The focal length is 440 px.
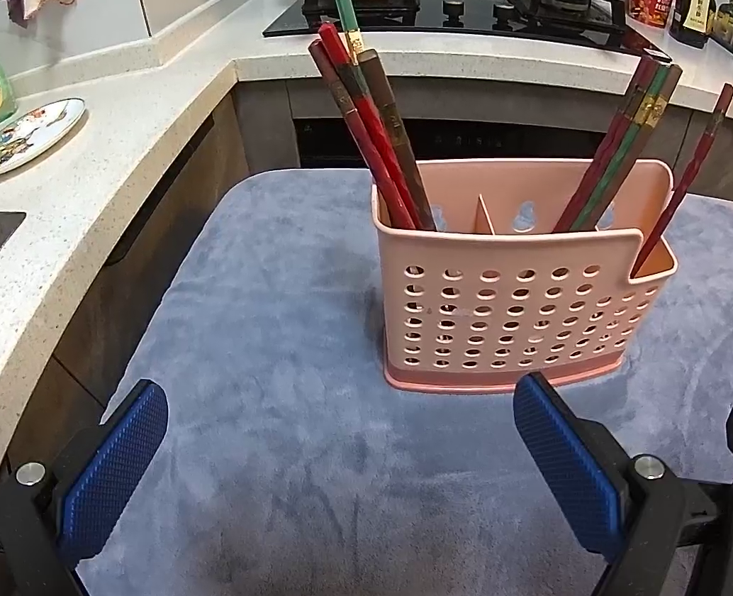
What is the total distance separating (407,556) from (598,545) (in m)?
0.198

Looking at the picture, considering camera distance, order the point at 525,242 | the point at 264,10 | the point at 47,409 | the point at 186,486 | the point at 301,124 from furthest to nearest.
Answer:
the point at 264,10 → the point at 301,124 → the point at 47,409 → the point at 186,486 → the point at 525,242

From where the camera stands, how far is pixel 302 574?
22.4 centimetres

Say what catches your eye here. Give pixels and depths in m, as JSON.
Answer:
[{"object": "pink holder", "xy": [520, 303], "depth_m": 0.225}]

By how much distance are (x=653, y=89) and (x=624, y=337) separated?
0.166m

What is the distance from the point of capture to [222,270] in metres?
0.388

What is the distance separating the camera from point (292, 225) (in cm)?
42.1

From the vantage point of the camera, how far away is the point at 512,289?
217 millimetres

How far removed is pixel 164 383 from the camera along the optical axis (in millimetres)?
313

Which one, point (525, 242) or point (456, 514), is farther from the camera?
point (456, 514)

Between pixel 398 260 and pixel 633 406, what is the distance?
218 mm

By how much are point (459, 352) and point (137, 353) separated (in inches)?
10.18

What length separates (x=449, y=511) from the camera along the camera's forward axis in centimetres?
24.5

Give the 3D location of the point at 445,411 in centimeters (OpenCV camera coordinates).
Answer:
(5.5, 7.9, 29.0)

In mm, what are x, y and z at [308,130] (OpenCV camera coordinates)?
(-98, -283, 695)

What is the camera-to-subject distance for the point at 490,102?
0.614 meters

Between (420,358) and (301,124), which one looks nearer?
(420,358)

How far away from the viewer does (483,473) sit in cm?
26.0
